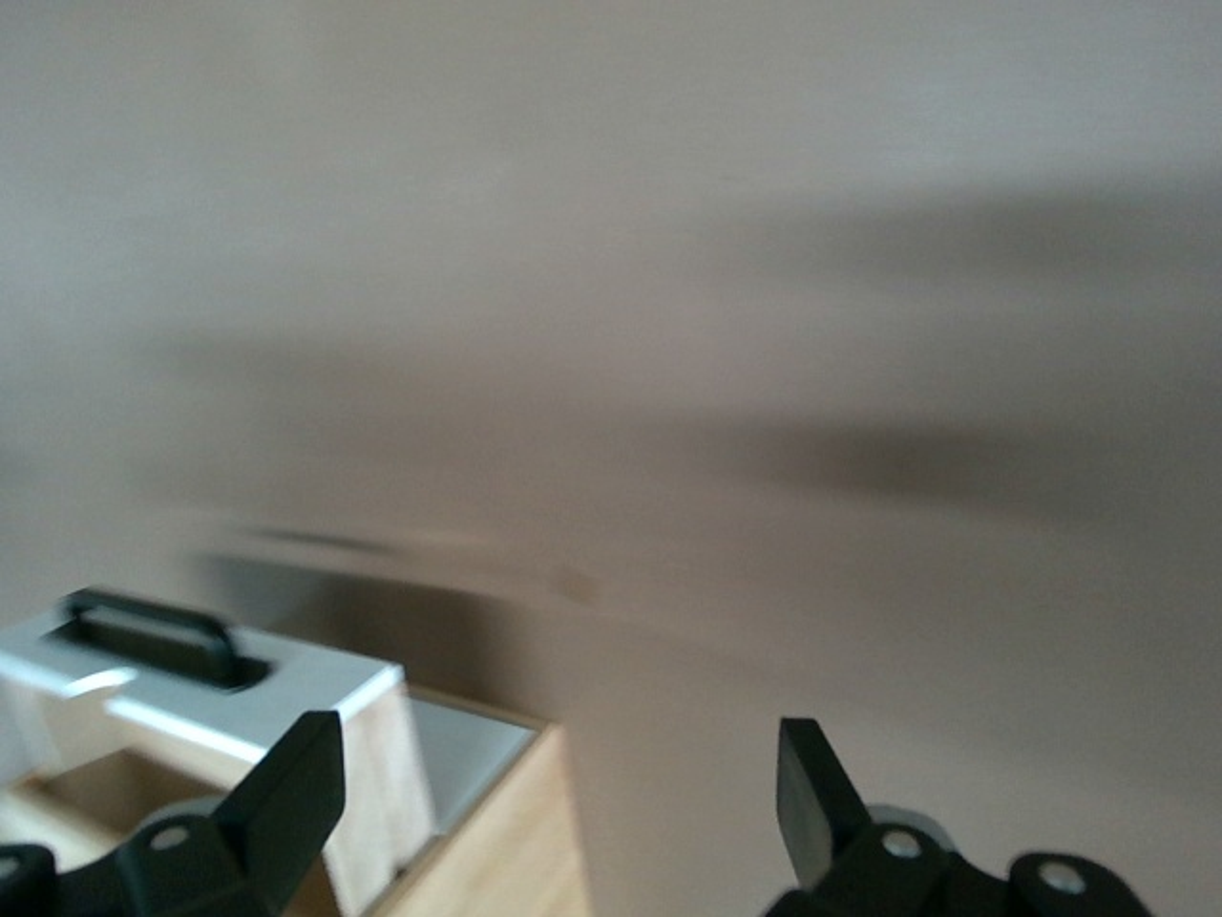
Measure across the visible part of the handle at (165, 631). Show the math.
Physical size ≈ 3.7 cm
Edge pixels: (155, 668), (173, 606)
Size in the image = sqrt((173 - 155)^2 + (668 - 606)^2) = 65 px
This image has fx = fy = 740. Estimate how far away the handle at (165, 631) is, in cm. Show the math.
Distance = focal length * physical size / size in the image = 740 * 3.7 / 65 = 42.1 cm
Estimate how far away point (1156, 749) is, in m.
0.34
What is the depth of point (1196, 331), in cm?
28.0
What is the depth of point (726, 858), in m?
0.49
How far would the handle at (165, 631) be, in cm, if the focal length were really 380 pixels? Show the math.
Distance = focal length * physical size / size in the image = 380 * 3.7 / 65 = 21.6 cm
